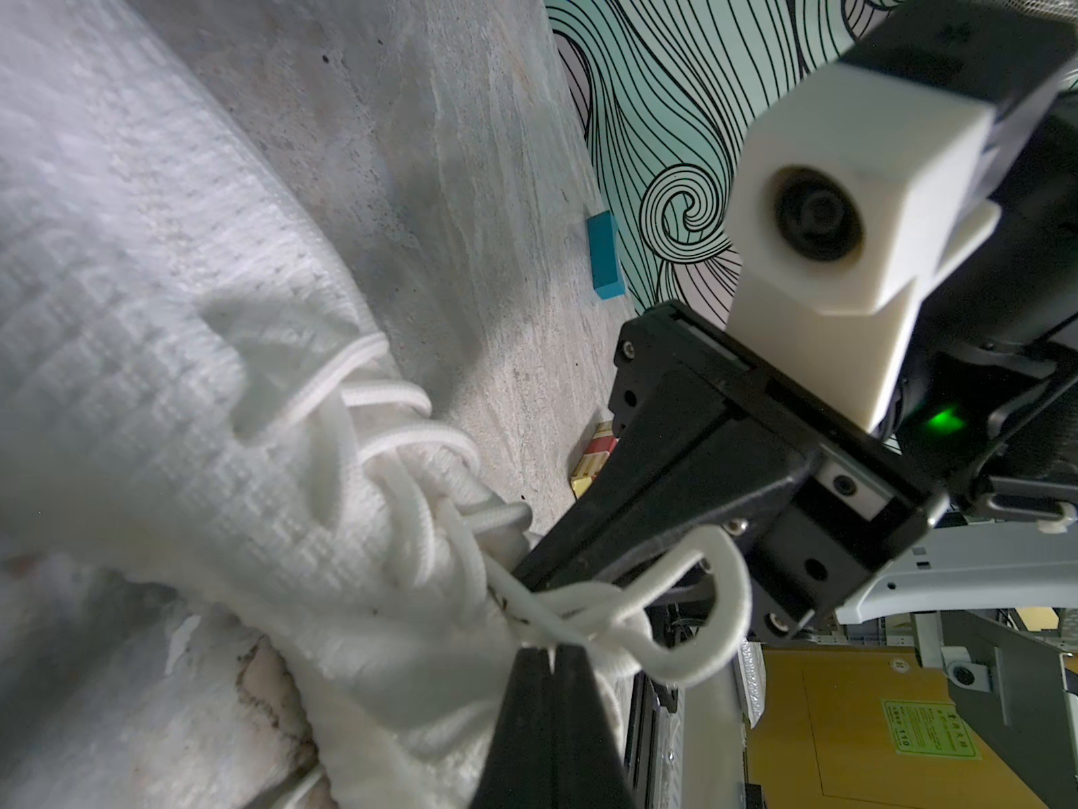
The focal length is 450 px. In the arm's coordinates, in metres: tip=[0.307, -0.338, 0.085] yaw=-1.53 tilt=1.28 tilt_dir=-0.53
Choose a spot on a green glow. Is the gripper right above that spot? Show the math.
Green glow: pixel (943, 423)
Spot straight below the gripper: (493, 669)
Gap right in the picture ≈ 0.143 m
Gap up in the picture ≈ 0.085 m
Picture right, in the arm's axes = (cos(yaw), sin(yaw)) = (cos(-1.53), sin(-1.53)) = (0.041, -0.999)
Picture up, in the arm's axes = (-sin(yaw), cos(yaw)) = (0.999, 0.041)
Move = gap right × picture right + gap up × picture up = 0.143 × (0.041, -0.999) + 0.085 × (0.999, 0.041) = (0.091, -0.139) m
Target = tip + move = (0.307, -0.338) + (0.091, -0.139) = (0.398, -0.477) m
Length of the move = √(0.091² + (-0.139)²) = 0.166 m
Lined up (within 0.02 m)? 0.166 ≥ 0.02, so no
